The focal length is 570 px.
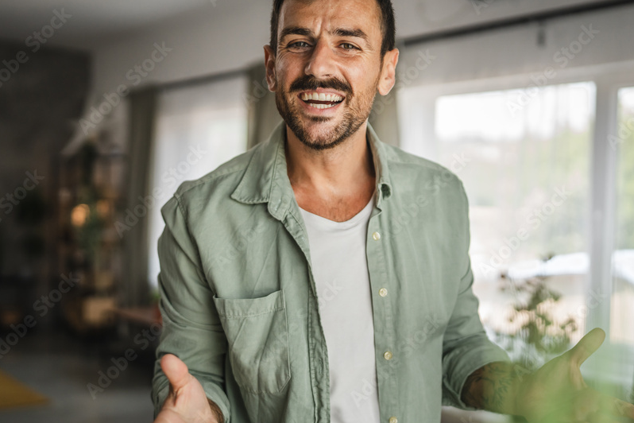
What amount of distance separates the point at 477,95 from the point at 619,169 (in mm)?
815

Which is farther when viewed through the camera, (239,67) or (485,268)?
(239,67)

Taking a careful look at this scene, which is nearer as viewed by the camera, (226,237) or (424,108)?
(226,237)

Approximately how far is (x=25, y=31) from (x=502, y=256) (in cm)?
489

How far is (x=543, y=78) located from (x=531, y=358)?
1341mm

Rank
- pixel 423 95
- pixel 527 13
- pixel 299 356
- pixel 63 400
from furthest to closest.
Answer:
pixel 63 400, pixel 423 95, pixel 527 13, pixel 299 356

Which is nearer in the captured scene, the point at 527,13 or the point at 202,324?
the point at 202,324

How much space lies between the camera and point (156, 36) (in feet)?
16.6

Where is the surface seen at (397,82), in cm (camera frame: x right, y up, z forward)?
(46, 73, 325)

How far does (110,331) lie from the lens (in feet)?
18.1

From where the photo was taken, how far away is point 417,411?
109 centimetres

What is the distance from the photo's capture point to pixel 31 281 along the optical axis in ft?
19.8

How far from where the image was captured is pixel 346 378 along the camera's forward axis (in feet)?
3.49

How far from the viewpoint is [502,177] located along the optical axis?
9.70 ft

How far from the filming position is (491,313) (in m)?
2.88

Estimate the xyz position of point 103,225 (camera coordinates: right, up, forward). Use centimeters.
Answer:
(-204, -13, 557)

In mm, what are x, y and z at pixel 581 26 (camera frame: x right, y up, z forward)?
(1228, 858, 2650)

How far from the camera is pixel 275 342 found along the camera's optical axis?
106 cm

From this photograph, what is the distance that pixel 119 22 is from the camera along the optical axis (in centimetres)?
504

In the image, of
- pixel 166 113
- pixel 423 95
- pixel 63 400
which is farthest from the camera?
pixel 166 113

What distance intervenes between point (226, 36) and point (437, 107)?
75.2 inches

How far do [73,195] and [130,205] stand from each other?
3.00ft

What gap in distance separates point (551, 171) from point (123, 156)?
4112mm
